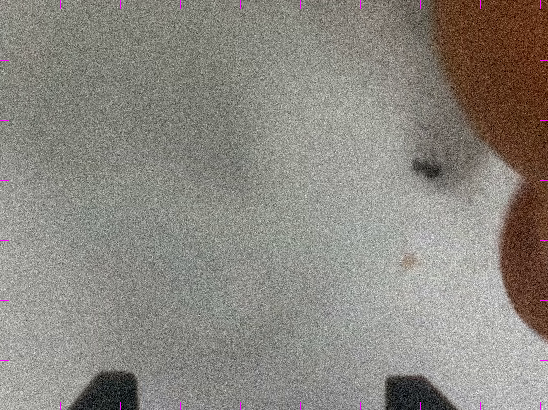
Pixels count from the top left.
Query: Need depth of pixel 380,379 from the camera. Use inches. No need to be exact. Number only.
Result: 7
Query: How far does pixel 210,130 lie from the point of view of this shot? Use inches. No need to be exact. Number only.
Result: 6
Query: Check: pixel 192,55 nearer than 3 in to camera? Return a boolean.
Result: false
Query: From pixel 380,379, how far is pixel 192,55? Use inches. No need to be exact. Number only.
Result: 4
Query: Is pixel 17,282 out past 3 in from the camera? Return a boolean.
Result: true
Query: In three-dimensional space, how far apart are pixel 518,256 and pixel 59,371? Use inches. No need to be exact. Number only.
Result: 5
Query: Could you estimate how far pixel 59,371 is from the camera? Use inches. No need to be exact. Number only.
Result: 7
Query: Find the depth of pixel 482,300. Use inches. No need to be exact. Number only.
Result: 7
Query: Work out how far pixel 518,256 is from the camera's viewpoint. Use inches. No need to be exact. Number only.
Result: 6
